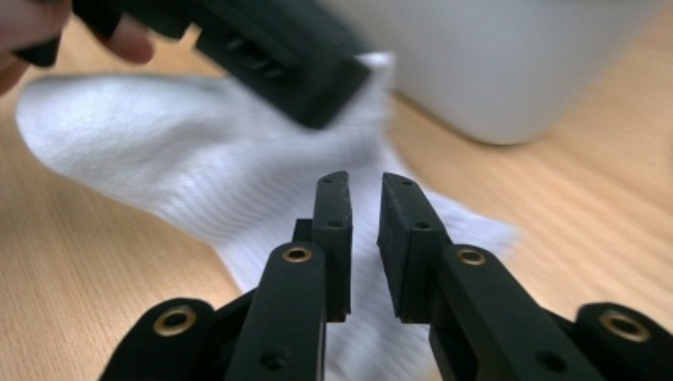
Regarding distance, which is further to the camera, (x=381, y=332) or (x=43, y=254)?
(x=43, y=254)

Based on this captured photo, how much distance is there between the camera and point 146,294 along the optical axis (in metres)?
0.139

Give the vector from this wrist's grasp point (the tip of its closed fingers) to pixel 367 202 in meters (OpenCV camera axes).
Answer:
(0.006, 0.001, 0.037)

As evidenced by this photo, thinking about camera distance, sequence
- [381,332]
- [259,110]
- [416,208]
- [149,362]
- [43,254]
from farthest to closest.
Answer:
[43,254] → [259,110] → [381,332] → [416,208] → [149,362]

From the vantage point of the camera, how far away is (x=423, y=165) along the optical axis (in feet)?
0.534

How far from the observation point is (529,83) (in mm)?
128

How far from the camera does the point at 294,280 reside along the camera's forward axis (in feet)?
0.198

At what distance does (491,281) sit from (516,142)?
121 mm

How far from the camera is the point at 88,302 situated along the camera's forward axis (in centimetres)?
13.9

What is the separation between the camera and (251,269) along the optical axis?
130mm

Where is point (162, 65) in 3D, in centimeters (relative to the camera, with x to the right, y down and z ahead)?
(-10.3, -7.6, 20.7)

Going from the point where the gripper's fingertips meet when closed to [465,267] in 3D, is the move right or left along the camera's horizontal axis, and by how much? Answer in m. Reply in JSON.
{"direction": "right", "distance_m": 0.016}

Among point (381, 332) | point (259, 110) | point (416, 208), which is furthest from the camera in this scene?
point (259, 110)

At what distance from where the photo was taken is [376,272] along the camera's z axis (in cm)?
12.4

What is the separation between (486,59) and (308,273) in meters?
0.110

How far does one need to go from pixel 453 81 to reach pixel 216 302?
0.132 m

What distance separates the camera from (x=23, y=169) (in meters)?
0.174

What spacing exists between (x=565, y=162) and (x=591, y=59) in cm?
5.5

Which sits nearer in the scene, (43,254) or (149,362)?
(149,362)

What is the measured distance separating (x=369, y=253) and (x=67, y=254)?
133 mm

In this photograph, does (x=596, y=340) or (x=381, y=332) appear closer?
(x=596, y=340)

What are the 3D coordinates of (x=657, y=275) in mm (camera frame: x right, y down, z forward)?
(128, 33, 133)

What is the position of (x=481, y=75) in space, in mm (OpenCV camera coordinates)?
(58, -45, 133)

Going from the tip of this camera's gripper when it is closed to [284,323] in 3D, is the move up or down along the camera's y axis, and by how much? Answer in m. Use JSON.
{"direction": "down", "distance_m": 0.016}

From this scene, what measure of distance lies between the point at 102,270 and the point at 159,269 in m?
0.025

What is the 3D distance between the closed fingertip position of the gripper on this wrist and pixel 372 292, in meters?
0.034

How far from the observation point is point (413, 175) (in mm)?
161
